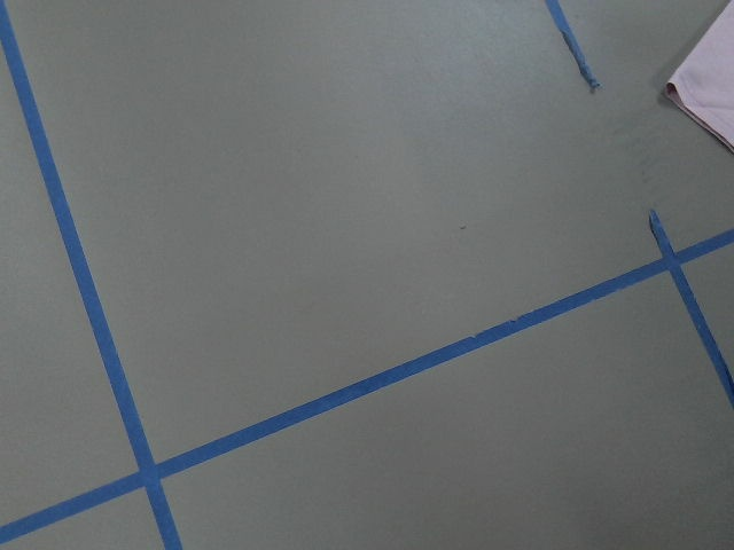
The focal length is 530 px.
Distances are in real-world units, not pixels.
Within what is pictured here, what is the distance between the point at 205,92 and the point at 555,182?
270 mm

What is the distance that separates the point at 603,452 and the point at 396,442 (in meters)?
0.150

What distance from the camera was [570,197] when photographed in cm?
40.8

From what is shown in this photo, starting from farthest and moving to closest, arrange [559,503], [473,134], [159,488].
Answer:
[473,134] → [559,503] → [159,488]

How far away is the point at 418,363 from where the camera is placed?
376mm

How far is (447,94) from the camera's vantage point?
1.344ft

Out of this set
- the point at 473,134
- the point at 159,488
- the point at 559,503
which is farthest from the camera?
the point at 473,134

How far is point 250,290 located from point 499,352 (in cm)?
18.2

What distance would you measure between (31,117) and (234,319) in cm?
20.2

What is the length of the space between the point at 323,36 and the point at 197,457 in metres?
0.318

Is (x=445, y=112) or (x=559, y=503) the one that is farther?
(x=445, y=112)

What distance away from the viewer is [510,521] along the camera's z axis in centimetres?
36.6

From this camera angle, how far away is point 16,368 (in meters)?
0.348

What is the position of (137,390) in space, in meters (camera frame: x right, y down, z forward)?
(-0.153, 0.074, 0.354)

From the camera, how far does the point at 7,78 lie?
37.6 cm

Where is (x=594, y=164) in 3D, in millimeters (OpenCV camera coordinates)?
(176, -88, 414)

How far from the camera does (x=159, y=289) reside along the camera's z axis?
36.5 centimetres

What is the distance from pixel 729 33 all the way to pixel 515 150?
223 mm

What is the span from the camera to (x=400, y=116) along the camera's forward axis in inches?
15.86

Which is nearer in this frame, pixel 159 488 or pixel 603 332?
pixel 159 488

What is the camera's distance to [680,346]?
1.308ft

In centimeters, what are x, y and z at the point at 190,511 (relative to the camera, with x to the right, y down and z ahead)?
(-11.5, 15.2, 34.6)
